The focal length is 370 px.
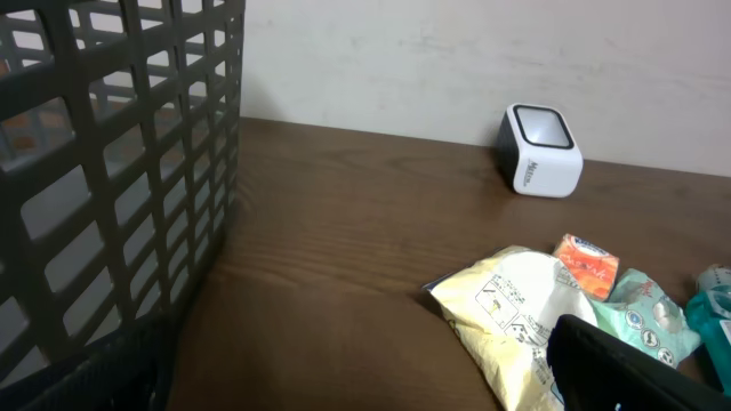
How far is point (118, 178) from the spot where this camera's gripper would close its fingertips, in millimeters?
119

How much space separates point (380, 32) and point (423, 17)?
2.36 inches

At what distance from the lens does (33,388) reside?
0.183 ft

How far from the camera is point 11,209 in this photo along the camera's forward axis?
97 millimetres

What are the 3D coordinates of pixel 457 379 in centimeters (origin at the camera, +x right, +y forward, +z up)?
(6.3, 25.9, -12.2)

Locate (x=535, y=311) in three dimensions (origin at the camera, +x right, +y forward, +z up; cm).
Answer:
(12.2, 26.9, -7.6)

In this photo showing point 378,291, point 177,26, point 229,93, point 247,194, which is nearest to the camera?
point 177,26

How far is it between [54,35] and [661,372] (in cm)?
16.4

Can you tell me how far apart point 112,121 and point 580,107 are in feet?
2.01

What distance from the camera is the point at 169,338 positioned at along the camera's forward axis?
3.54 inches

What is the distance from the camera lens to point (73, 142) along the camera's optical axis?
116 millimetres

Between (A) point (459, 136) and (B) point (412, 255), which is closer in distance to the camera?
(B) point (412, 255)

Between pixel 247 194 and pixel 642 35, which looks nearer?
pixel 247 194

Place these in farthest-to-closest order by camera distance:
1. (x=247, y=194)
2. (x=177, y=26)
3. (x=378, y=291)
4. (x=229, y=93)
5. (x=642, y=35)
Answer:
(x=642, y=35) → (x=247, y=194) → (x=378, y=291) → (x=229, y=93) → (x=177, y=26)

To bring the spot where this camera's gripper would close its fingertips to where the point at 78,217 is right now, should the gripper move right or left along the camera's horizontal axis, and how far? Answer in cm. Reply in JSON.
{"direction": "left", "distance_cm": 9.8}

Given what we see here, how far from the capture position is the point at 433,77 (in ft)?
1.78

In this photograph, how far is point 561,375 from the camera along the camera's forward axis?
0.307 ft

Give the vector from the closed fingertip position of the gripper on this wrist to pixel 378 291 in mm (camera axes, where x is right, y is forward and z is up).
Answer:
(10, 221, -39)

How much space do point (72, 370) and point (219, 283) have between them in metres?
0.25

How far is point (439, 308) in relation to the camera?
12.18 inches

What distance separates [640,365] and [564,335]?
2.2cm

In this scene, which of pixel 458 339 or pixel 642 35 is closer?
pixel 458 339

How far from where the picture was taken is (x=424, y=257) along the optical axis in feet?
1.18

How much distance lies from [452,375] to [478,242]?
0.529ft

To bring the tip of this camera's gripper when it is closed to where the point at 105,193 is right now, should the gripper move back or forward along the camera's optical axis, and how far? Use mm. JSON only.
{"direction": "forward", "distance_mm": 44}

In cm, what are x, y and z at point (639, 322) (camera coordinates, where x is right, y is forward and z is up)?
(20.1, 27.2, -8.6)

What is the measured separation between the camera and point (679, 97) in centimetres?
55.5
